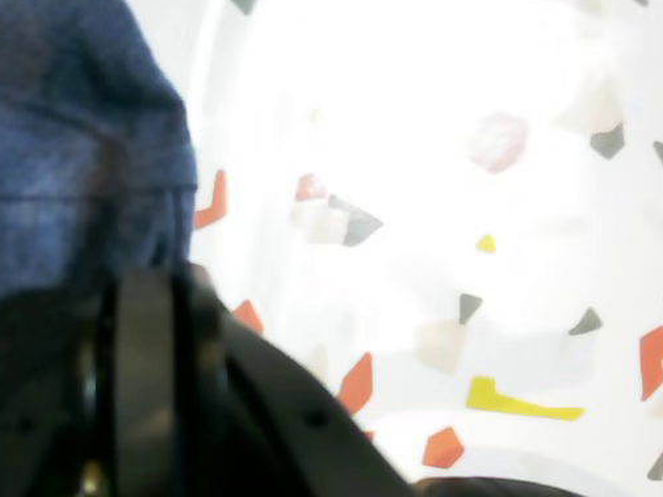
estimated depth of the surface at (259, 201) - 14.2 cm
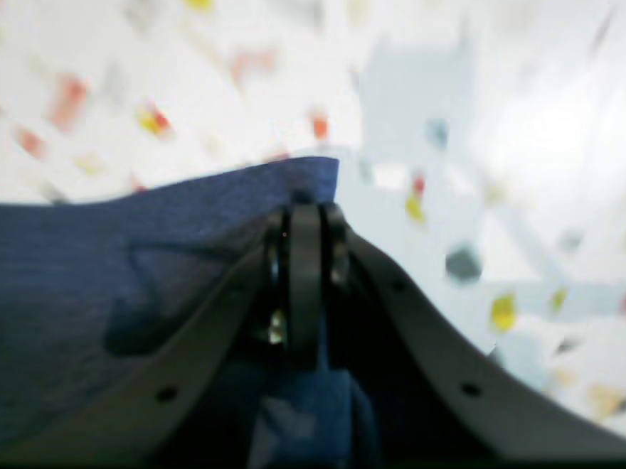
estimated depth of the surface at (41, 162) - 15.8 cm
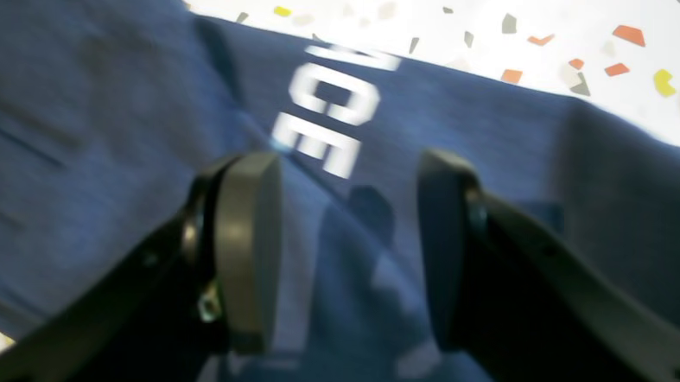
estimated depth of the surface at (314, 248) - 18.6 cm
